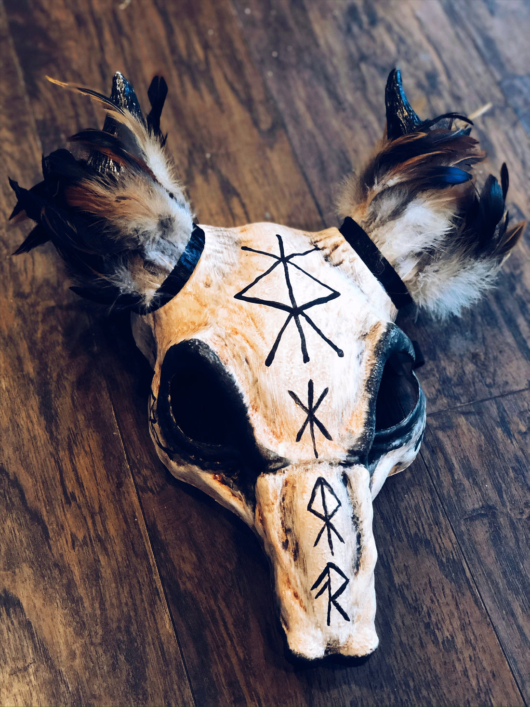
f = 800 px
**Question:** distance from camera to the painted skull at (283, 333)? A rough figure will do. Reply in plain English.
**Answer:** Estimated at 462 millimeters.

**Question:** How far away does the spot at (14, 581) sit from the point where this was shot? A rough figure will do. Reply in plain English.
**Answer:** It's about 520 millimeters away.

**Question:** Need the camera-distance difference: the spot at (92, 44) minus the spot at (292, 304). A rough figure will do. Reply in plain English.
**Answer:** By about 212 millimeters.

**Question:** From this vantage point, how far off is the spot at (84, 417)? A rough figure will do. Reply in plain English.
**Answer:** Roughly 561 millimeters from the viewpoint.

